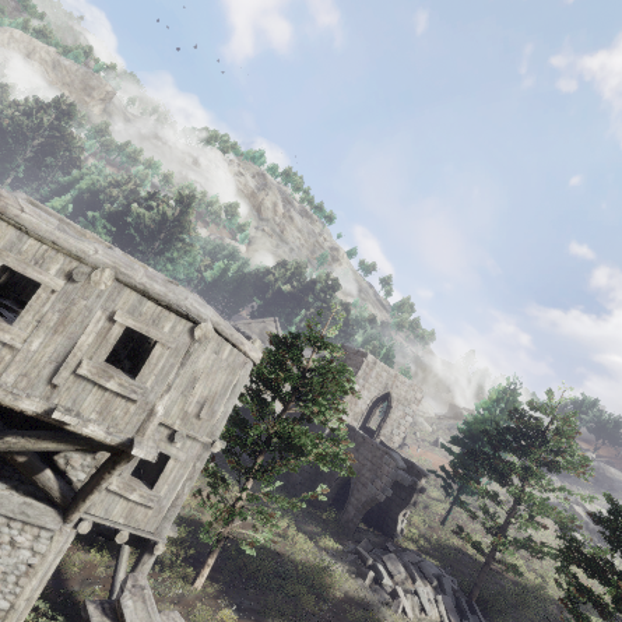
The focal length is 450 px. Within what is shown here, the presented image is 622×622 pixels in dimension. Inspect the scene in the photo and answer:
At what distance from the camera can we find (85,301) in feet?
30.3

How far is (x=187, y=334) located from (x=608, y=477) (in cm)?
8738

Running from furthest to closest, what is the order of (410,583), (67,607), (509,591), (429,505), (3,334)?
(429,505) → (509,591) → (410,583) → (67,607) → (3,334)

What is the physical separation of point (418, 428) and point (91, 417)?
74.9 metres

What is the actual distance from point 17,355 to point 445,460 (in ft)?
188

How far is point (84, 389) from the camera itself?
935 cm

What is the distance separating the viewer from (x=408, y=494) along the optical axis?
26.5 metres

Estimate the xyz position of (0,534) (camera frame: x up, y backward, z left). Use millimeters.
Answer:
(-4948, -10899, 6815)

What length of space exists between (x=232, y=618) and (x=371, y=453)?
12923 mm

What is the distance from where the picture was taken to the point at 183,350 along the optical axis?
10.1m

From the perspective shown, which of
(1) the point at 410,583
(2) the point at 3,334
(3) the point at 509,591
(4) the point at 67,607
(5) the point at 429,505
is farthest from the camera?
(5) the point at 429,505

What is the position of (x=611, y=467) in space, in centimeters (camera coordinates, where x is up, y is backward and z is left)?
(-2741, -7485, -5276)

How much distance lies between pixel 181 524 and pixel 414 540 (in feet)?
46.9

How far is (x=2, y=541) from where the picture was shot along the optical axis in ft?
35.8

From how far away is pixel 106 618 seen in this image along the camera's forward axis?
6.86 metres

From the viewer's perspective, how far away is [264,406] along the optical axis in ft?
56.5

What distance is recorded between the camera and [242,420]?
54.3ft

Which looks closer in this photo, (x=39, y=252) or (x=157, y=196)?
(x=39, y=252)

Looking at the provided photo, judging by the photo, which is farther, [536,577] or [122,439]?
[536,577]

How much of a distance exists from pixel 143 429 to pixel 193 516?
527 inches

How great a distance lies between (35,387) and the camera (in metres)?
9.00

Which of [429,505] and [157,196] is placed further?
[157,196]

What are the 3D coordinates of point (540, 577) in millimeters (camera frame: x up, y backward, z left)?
(-16284, -26840, -14088)
